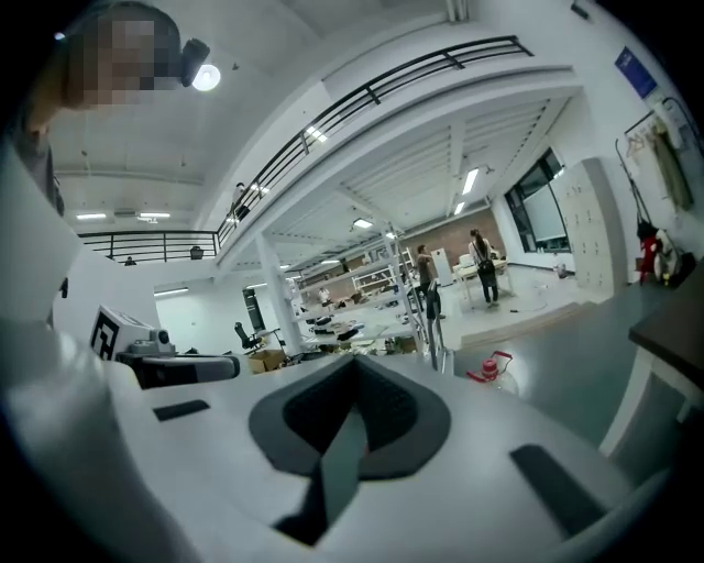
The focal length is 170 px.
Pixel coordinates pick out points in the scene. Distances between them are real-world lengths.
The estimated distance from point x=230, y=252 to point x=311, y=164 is 3.00 metres.
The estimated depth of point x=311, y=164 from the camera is 1.90 metres.
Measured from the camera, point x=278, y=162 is 2.59 metres away.
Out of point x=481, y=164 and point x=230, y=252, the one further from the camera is point x=230, y=252.
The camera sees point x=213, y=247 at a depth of 4.16 metres.
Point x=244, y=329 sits 5.20 metres from the camera.
